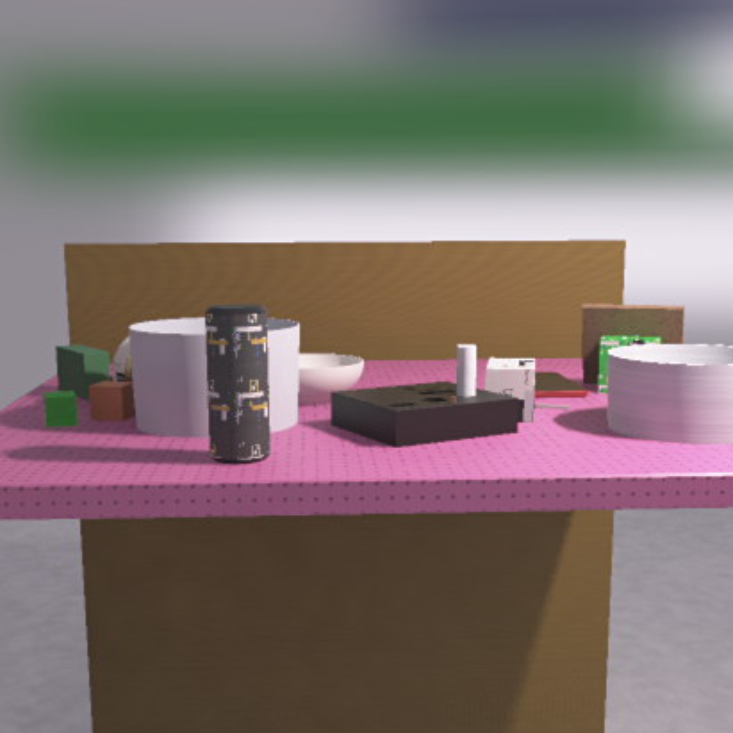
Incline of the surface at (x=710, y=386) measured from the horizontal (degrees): 89°
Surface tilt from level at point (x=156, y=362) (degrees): 88°
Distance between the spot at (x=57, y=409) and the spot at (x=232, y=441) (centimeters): 27 centimetres
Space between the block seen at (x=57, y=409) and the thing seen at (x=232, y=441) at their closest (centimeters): 22 centimetres
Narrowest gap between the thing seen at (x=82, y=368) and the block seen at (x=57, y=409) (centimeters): 12 centimetres
